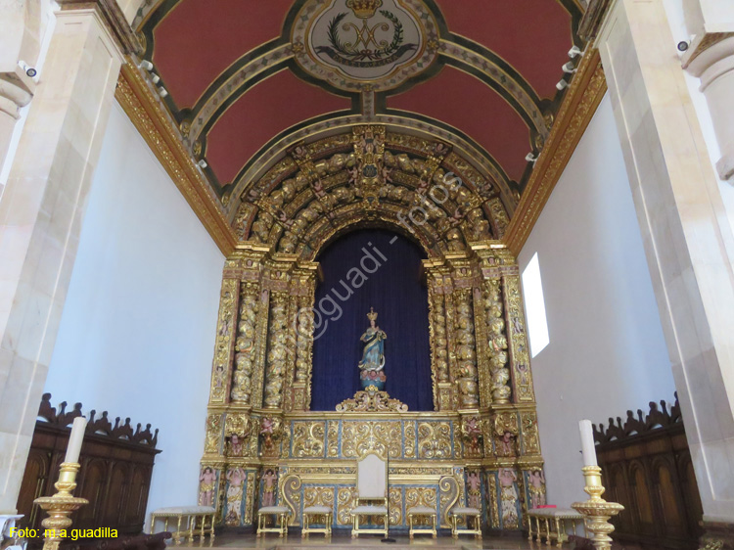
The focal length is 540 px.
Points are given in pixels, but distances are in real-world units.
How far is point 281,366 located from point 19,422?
22.2 ft

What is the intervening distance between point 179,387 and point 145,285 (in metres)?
1.94

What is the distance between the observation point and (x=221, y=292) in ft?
33.5

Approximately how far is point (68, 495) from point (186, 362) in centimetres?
554

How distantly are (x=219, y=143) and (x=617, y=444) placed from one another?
7.55 metres

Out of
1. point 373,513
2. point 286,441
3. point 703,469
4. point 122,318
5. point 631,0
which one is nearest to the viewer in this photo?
point 703,469

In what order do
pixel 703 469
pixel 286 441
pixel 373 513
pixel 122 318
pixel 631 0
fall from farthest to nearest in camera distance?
pixel 286 441
pixel 373 513
pixel 122 318
pixel 631 0
pixel 703 469

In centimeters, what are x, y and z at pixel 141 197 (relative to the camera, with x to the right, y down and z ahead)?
(-291, -100, 696)

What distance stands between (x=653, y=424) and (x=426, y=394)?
6.48 metres

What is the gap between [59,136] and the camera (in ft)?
14.1

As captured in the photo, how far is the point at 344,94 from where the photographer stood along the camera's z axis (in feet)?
33.5

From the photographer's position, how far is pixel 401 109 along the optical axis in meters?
10.5

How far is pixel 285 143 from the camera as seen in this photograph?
10.8 metres

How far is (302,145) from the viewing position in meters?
11.1

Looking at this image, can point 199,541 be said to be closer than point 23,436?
No

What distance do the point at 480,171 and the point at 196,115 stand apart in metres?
5.57

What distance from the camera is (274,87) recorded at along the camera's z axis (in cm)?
948

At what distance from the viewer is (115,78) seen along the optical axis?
5.34m

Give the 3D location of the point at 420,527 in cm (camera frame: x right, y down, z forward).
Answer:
(94, 445, 949)

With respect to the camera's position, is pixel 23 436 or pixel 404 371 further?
pixel 404 371

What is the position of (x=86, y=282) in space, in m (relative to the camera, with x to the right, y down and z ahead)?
(-2.90, 0.08, 5.59)

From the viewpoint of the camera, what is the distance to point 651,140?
411 cm

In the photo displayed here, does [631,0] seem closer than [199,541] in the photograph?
Yes
